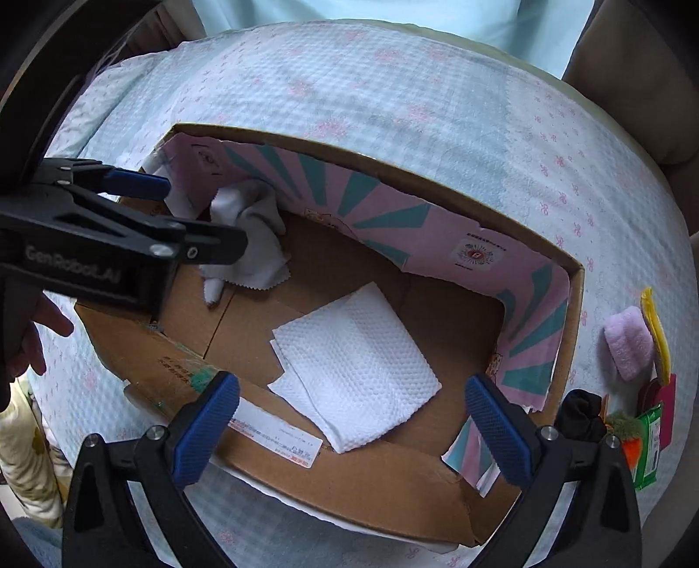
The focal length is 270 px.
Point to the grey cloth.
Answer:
[253, 236]

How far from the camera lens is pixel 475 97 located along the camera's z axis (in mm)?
258

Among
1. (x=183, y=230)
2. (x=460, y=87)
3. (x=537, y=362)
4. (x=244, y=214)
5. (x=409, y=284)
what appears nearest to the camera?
(x=183, y=230)

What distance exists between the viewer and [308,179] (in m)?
0.164

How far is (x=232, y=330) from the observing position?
214mm

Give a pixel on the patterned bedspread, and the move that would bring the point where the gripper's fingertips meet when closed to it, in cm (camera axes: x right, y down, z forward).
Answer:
(393, 88), offset (5.7, -31.5, 14.0)

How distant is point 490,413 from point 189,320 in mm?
242

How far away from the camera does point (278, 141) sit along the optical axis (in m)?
0.139

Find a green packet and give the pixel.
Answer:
(651, 441)

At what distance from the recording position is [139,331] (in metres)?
0.174

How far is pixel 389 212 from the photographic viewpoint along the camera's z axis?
15.5 centimetres

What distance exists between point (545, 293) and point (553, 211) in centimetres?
15.4

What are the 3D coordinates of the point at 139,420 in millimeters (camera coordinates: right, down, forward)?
(-227, 131, 200)

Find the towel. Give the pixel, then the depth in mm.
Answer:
[354, 362], 189 mm

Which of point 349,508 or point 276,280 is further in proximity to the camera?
point 276,280

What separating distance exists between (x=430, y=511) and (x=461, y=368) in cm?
11.4

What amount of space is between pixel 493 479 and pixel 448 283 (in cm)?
14.9

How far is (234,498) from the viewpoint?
181mm

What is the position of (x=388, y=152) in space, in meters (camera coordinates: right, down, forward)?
(0.040, -0.151, 0.246)

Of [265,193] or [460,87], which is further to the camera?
[460,87]

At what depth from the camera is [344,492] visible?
4.29 inches

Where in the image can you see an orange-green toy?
(629, 441)
